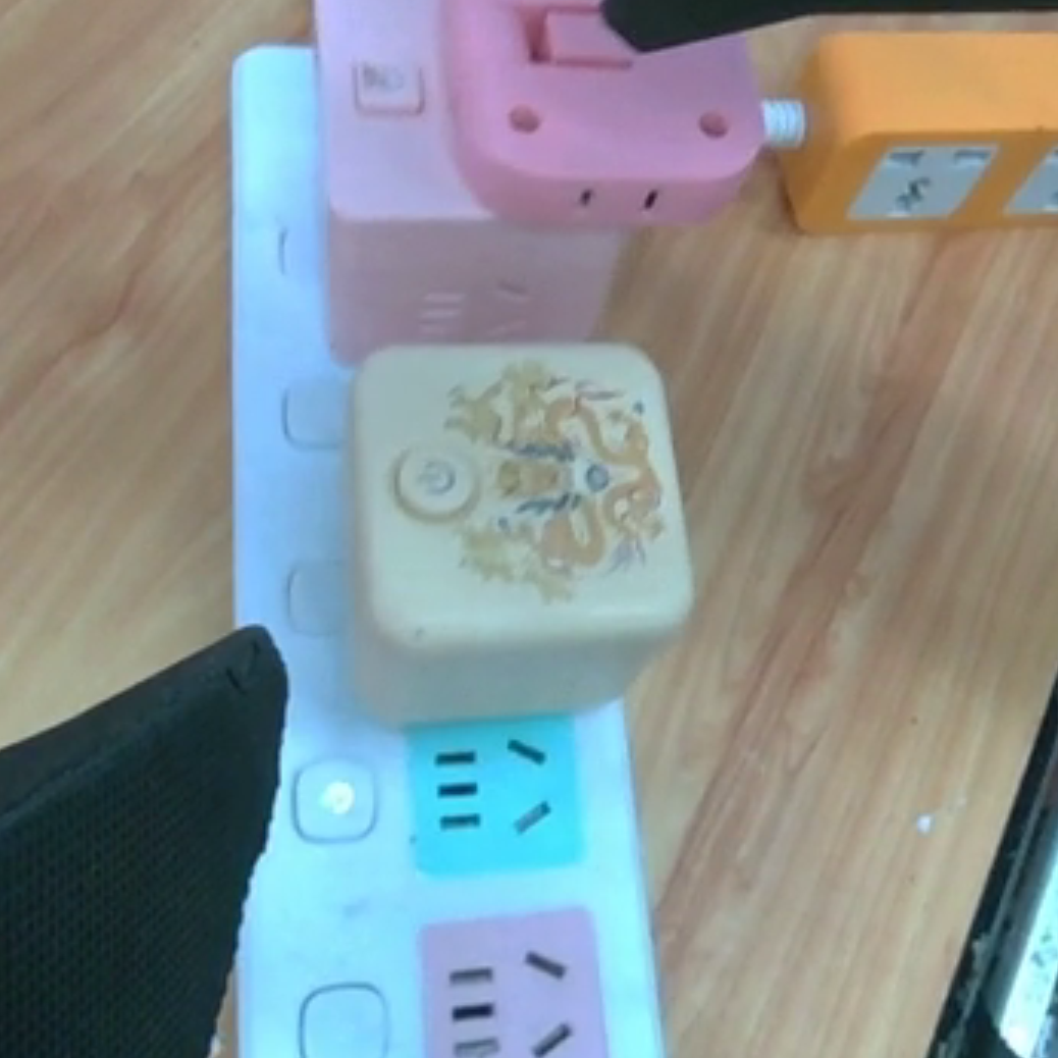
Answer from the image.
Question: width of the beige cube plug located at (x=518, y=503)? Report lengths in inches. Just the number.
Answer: 2.2

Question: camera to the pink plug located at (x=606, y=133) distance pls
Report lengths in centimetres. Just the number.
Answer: 24.1

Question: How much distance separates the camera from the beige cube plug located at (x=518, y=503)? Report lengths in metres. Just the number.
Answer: 0.225

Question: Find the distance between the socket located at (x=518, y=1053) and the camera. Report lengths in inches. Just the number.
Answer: 9.6

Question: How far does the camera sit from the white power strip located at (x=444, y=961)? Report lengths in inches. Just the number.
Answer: 9.8

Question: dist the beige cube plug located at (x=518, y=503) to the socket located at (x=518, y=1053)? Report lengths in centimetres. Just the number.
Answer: 10.5

